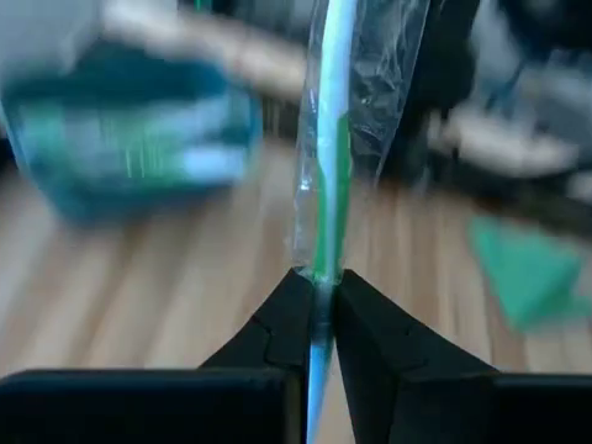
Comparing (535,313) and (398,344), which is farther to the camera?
(535,313)

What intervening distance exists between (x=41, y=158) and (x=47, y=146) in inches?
0.84

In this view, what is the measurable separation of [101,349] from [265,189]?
221 millimetres

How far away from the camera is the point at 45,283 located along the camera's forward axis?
31.5 centimetres

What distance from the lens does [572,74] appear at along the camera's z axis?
6.306ft

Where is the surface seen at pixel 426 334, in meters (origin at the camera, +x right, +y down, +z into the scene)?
(0.022, 0.020, 0.069)

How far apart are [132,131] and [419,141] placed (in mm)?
337

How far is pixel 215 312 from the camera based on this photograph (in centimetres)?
34.3

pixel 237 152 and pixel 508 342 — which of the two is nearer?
pixel 237 152

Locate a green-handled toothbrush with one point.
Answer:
(328, 147)

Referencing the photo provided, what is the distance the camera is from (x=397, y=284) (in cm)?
41.3

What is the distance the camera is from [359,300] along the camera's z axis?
8.4 centimetres

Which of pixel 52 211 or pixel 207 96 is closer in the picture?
pixel 52 211

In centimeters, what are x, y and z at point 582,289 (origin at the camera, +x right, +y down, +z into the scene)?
(34.0, 8.0, 47.7)

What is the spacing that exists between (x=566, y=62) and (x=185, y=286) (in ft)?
7.241

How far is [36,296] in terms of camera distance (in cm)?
30.7

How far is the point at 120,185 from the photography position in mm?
330

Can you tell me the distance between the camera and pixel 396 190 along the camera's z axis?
489 millimetres
